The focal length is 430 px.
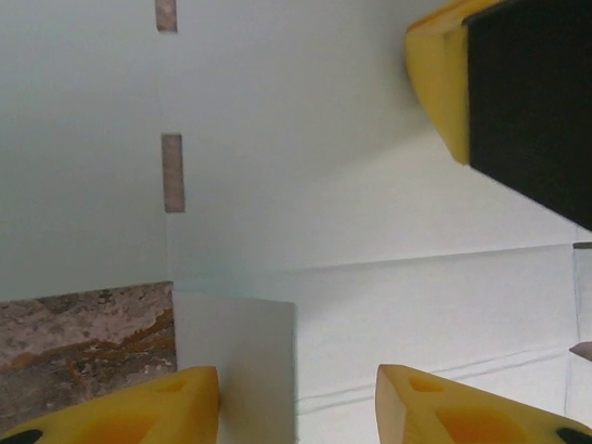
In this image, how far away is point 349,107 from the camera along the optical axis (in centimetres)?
12.7

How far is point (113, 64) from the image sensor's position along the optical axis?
10.3 cm

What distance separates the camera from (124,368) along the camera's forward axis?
0.355ft

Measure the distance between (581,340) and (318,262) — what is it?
123 mm

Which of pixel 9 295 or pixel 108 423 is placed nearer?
pixel 108 423

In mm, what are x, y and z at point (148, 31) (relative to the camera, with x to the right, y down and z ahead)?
(-37, -47, 106)

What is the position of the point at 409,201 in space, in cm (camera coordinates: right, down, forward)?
(3.6, -0.6, 13.6)

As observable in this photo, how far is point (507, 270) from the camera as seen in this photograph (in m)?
0.154

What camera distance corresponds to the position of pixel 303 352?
12.6 cm

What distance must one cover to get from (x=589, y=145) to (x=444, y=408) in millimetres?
59

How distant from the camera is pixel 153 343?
11.1cm

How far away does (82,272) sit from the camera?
10.3cm

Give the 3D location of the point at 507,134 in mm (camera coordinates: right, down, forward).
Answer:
(47, -20, 96)

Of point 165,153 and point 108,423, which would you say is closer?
point 108,423

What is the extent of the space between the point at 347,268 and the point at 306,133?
0.042 meters

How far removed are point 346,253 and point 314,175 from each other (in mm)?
26

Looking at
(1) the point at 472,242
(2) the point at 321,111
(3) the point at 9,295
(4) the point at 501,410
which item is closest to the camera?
(4) the point at 501,410

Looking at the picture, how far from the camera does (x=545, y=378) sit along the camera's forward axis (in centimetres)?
16.4

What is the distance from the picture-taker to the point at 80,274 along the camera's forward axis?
0.103 metres

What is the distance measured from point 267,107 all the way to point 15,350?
88 millimetres

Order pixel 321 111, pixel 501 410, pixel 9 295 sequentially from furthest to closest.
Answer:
pixel 321 111, pixel 9 295, pixel 501 410

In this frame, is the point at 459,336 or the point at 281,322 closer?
the point at 281,322

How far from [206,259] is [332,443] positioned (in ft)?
0.235
